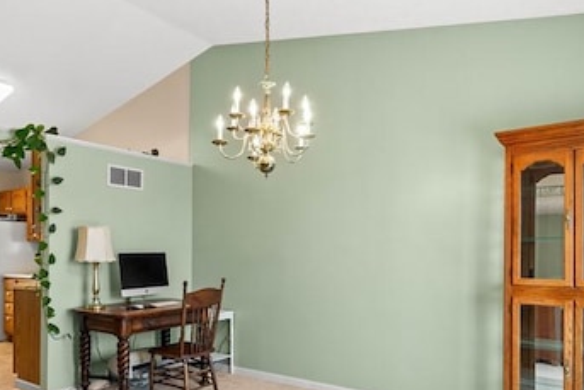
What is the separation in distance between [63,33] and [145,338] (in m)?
2.76

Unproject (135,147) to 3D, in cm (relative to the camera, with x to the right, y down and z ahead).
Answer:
(-178, -53, 591)

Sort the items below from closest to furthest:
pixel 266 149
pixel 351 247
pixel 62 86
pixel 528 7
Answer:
pixel 266 149
pixel 528 7
pixel 351 247
pixel 62 86

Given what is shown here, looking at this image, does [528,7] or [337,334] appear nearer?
[528,7]

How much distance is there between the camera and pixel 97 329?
3.94 metres

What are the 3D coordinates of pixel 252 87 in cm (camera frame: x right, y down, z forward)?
(-38, -98, 496)

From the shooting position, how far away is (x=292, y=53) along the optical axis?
4765mm

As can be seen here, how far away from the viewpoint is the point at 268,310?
4718 mm

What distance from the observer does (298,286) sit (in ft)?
15.0

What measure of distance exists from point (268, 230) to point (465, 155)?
1.81m

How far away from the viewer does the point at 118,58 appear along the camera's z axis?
4949mm

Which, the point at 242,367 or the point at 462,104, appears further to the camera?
the point at 242,367

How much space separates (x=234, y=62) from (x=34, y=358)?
3209mm

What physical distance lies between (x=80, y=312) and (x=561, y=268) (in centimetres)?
342

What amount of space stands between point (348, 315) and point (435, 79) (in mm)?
1930

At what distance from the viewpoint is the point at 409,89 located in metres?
4.15

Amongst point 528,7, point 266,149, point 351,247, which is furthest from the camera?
point 351,247

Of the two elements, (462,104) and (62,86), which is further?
(62,86)

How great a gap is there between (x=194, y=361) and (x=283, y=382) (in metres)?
0.81

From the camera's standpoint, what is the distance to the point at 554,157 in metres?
3.25

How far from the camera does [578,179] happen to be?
10.4 feet

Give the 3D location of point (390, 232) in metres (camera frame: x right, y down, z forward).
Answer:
(0.75, 0.30, 4.12)

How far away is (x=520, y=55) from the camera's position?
3772 millimetres
